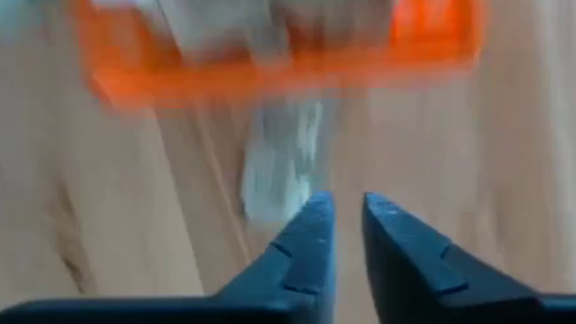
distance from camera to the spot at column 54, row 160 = 18.4 centimeters
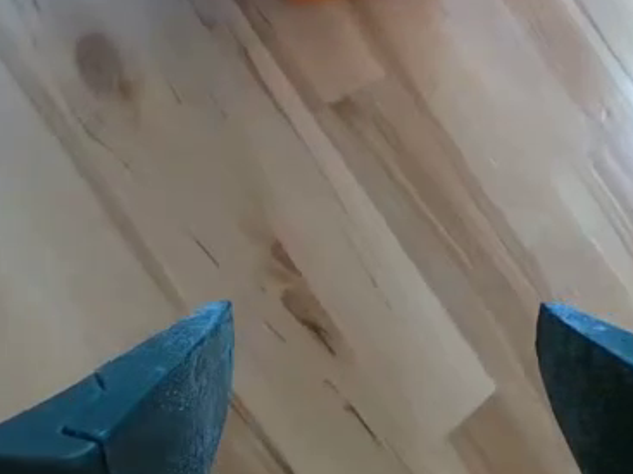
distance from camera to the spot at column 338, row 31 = 26.1 centimeters
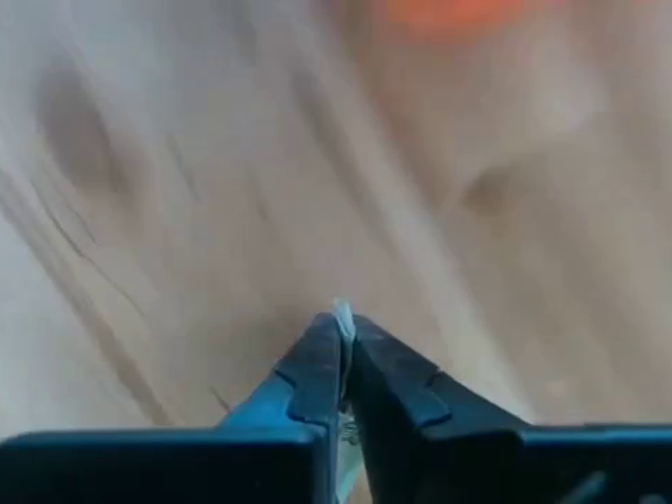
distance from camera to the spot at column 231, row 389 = 12.2 centimeters
